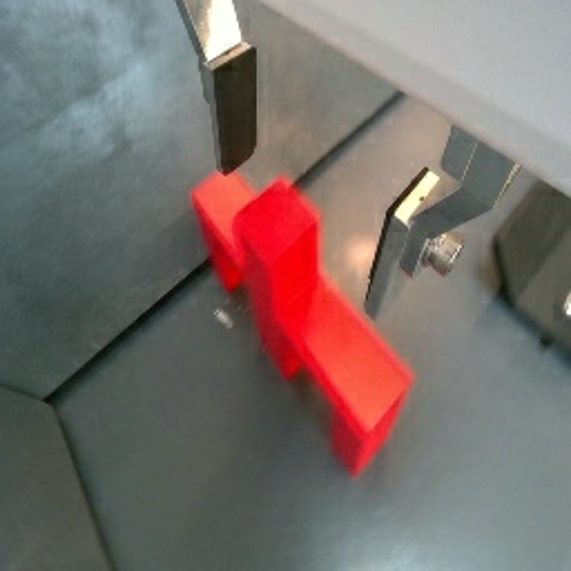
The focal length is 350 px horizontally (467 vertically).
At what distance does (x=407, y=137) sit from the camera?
333 millimetres

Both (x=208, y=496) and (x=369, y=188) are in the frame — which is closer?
(x=208, y=496)

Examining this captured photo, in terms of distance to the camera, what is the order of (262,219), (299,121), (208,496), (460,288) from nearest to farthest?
(262,219)
(208,496)
(460,288)
(299,121)

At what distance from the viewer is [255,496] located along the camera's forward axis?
209mm

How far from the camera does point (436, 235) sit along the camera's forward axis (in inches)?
4.11

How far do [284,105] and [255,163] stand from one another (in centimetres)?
4.8

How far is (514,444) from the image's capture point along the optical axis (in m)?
0.208

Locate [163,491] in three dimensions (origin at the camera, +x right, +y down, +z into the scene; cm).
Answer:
(-7.1, 9.5, 21.5)

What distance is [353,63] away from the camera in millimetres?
327

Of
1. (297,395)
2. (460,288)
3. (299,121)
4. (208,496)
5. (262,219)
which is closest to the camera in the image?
(262,219)

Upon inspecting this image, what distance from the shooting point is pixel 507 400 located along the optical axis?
21.9 centimetres

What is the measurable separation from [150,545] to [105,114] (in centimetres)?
21.7

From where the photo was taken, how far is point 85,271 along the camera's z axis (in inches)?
9.71

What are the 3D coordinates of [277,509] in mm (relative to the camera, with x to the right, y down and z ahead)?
(-1, 98, 205)

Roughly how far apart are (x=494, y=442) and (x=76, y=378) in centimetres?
28.2

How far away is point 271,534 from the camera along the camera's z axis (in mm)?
199

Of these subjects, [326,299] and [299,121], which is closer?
[326,299]

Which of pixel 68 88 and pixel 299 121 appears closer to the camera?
pixel 68 88

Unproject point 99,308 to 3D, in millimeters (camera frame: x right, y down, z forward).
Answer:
(-130, 11, 251)

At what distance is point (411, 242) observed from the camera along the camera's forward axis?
11.2cm

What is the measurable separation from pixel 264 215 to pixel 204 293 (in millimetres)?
123

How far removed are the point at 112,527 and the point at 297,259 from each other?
166mm

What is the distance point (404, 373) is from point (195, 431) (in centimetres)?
13.8
